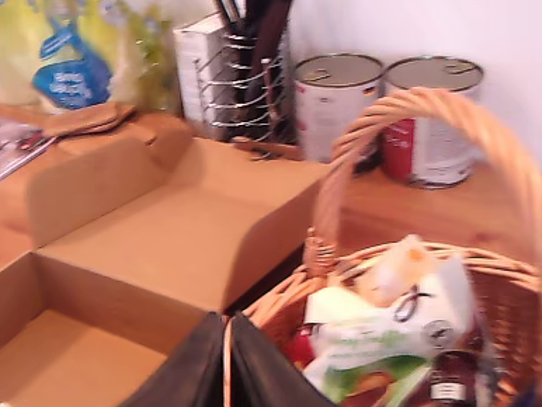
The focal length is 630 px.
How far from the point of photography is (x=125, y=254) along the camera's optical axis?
1.737 feet

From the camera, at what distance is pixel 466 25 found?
2.299 feet

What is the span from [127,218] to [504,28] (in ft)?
1.426

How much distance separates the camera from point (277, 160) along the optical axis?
2.199 ft

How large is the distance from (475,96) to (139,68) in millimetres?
416

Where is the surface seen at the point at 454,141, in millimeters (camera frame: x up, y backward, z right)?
(66, -688, 191)

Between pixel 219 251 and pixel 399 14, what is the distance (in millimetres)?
368

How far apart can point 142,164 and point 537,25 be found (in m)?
0.425

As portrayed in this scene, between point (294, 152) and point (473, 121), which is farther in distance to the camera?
point (294, 152)

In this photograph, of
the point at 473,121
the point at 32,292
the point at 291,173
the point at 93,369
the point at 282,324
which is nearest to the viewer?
the point at 473,121

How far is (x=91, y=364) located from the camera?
499 millimetres

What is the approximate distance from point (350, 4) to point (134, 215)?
362 mm

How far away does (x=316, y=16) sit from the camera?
0.777 metres

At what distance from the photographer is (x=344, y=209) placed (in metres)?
0.684

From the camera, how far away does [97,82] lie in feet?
2.735

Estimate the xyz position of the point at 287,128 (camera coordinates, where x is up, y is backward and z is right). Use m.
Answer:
(0.091, -0.773, 0.019)

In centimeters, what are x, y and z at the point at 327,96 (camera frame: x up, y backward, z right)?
(11.5, -68.7, 6.1)

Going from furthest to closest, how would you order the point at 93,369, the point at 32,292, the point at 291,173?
the point at 291,173 → the point at 32,292 → the point at 93,369

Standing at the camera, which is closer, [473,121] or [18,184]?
[473,121]

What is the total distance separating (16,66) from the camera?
89.1 centimetres

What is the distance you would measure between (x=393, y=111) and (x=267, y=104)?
0.450m

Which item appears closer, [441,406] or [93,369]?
[441,406]

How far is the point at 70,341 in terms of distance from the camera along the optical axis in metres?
0.522
